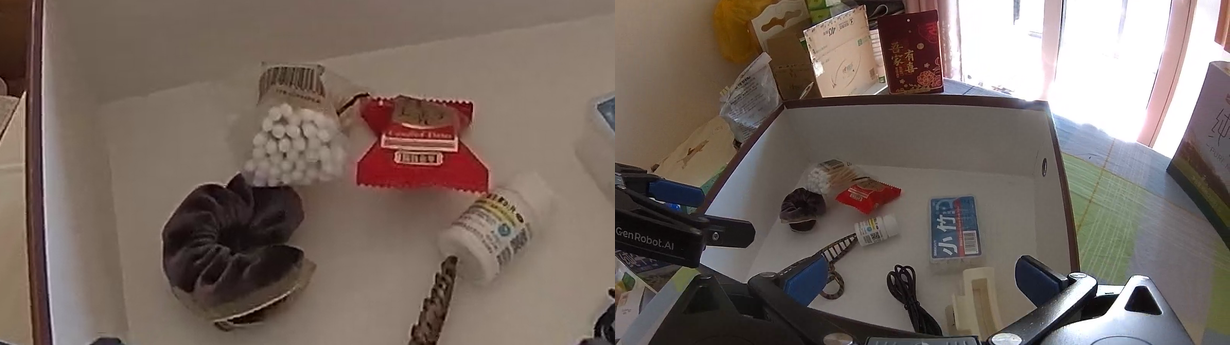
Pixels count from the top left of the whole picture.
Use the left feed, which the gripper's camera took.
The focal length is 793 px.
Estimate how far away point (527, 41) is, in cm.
39.9
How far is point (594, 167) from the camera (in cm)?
35.2
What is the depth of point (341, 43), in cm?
38.0
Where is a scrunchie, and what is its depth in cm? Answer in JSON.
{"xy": [237, 242], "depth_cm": 30.3}
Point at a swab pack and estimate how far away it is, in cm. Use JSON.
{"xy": [291, 131], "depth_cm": 29.3}
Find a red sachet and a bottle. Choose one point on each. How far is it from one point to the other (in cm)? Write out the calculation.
Red sachet: pixel (414, 149), depth ~ 31.9 cm
Bottle: pixel (493, 229), depth ~ 31.0 cm
Gap in the image plane ~ 4.4 cm
Depth gap = 31.9 - 31.0 = 0.9 cm
Distance = sqrt(gap in the image plane**2 + depth gap**2) = sqrt(4.4**2 + 0.9**2) = 4.5 cm
